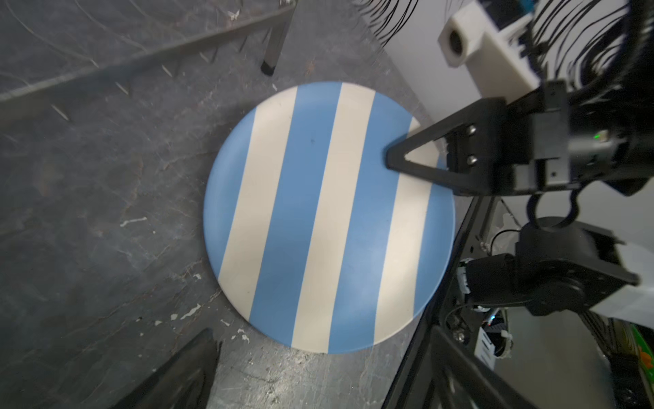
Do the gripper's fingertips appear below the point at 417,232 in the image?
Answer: Yes.
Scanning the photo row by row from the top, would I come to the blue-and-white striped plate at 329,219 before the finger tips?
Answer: Yes.
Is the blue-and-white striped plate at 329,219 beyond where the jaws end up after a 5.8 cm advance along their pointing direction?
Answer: Yes.
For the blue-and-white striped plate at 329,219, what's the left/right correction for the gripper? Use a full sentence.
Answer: Taken left-right from the claw, the blue-and-white striped plate at 329,219 is located 0.6 cm right.
